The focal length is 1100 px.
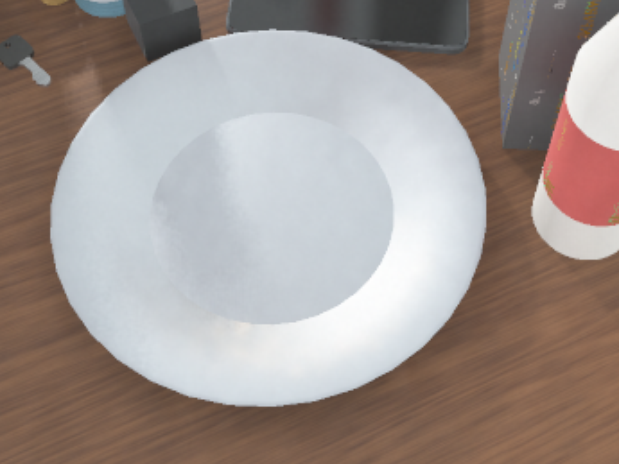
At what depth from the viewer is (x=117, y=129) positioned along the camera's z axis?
2.175 feet

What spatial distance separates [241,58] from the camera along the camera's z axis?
68.7 centimetres

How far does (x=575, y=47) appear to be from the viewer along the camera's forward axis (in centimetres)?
57.9

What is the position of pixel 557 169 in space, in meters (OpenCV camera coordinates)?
(0.132, -0.033, 0.582)

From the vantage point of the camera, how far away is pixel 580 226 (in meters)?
0.603

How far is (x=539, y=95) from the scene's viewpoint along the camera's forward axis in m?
0.619

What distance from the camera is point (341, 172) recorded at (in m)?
0.659

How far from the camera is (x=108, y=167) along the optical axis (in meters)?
0.653

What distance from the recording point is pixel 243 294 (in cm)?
62.2

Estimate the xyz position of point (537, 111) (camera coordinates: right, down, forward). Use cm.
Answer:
(13.3, -7.0, 63.3)

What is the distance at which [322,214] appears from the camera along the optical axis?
646mm
